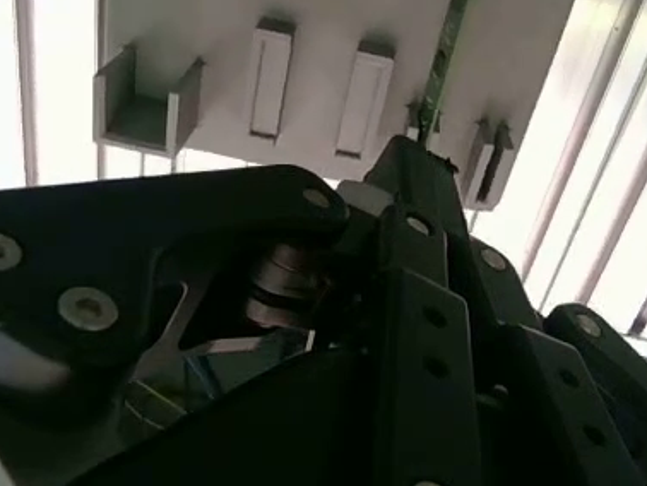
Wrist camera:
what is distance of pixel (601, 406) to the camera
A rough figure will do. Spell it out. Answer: ninety-two millimetres
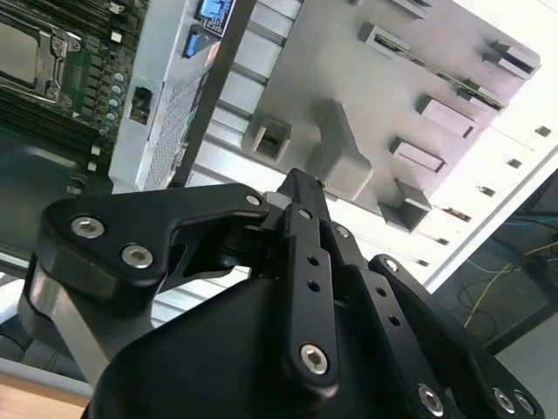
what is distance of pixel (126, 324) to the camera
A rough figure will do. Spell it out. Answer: seventy-two millimetres
